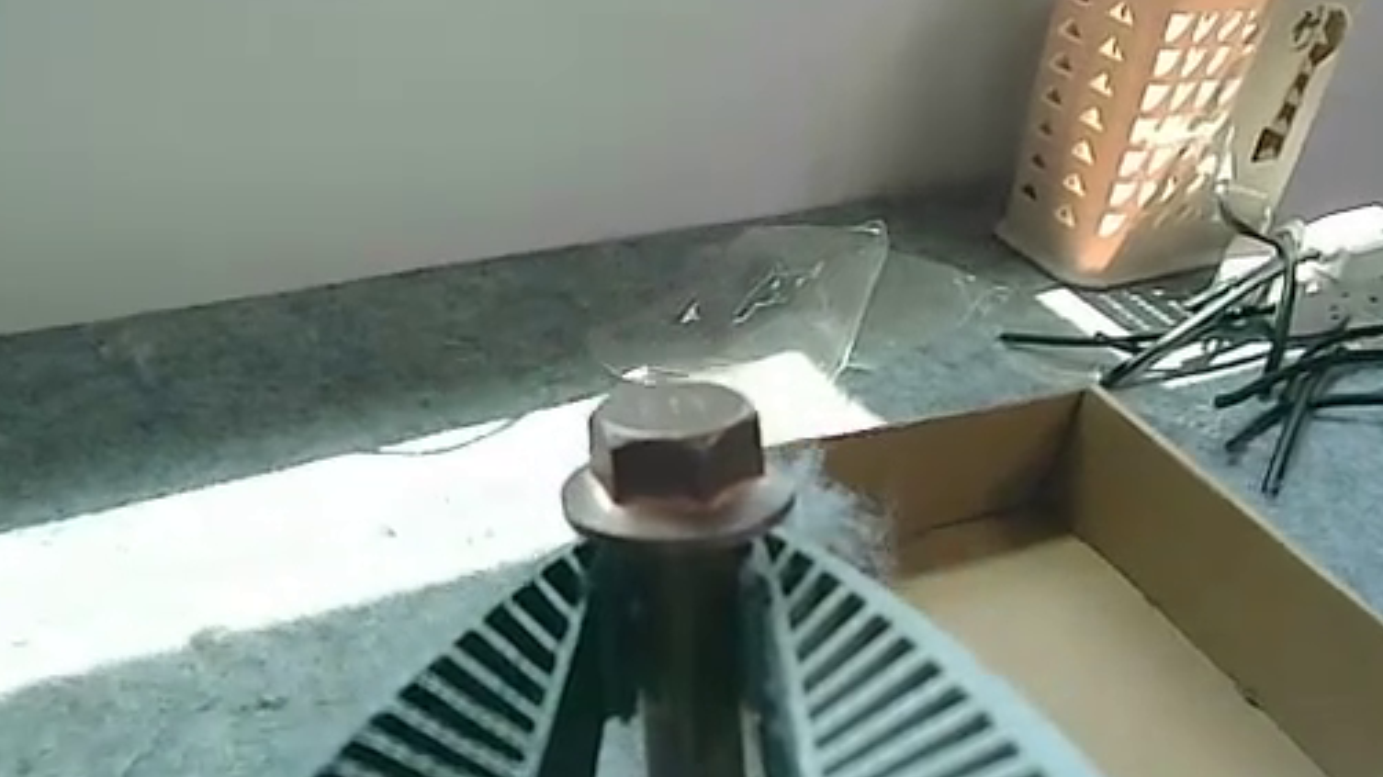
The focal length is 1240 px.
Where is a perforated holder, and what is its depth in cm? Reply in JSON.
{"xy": [1155, 28], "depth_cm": 53.5}
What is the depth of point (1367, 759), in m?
0.334
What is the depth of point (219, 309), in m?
0.477
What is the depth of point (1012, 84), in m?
0.667
